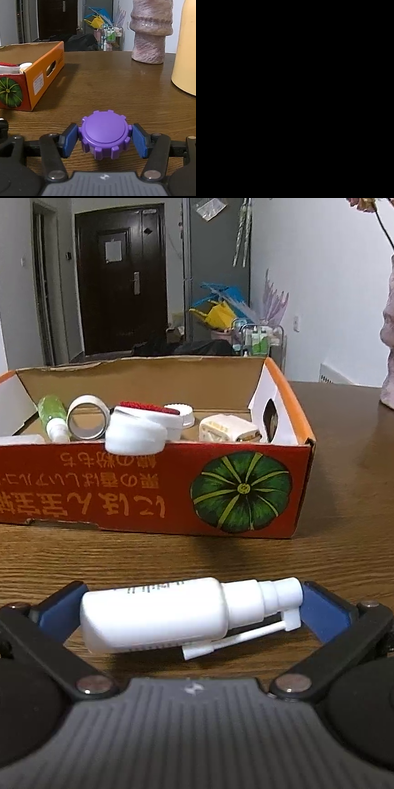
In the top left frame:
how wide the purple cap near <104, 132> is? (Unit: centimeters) My estimate is 4.4 cm.
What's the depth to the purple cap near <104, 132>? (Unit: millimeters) It's 133 mm away.
